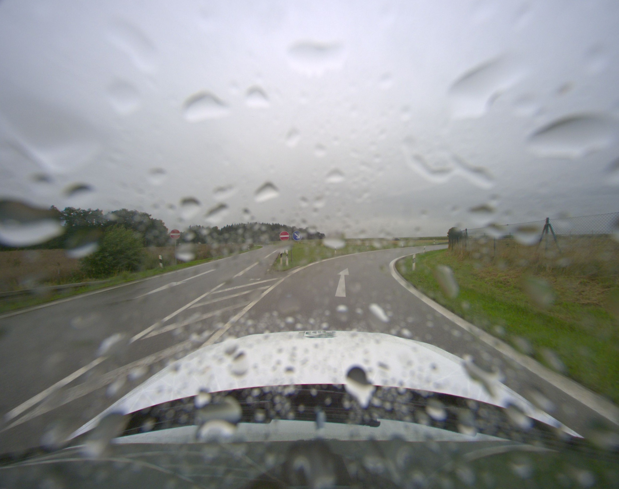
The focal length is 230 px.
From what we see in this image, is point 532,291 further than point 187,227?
No

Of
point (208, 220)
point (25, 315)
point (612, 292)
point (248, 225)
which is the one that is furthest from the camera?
point (208, 220)

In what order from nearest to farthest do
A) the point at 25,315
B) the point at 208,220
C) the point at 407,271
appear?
the point at 25,315, the point at 407,271, the point at 208,220

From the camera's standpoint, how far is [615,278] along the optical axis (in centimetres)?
586

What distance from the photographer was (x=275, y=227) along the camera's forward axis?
17375mm

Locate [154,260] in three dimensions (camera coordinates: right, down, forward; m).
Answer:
(-13.61, 1.46, 19.75)

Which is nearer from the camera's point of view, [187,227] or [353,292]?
[353,292]

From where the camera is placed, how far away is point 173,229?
58.0ft

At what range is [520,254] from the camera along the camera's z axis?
360 inches

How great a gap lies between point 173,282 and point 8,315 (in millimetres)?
4350

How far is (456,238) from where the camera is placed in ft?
60.0

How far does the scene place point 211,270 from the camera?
1336cm

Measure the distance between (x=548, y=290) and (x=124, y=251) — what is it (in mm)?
19696

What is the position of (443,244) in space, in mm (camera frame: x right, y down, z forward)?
(24861, 231, 44465)

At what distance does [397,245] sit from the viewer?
141ft

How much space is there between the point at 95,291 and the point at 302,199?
12.4 m

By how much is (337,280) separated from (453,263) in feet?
28.8

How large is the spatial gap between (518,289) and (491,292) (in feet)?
3.49

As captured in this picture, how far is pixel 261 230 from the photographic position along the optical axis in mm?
17250

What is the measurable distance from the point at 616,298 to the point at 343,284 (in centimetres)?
647

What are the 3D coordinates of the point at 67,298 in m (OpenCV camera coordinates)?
(-7.67, 1.71, 7.22)

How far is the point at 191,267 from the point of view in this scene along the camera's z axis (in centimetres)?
1802

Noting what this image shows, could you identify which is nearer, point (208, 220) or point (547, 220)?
point (547, 220)
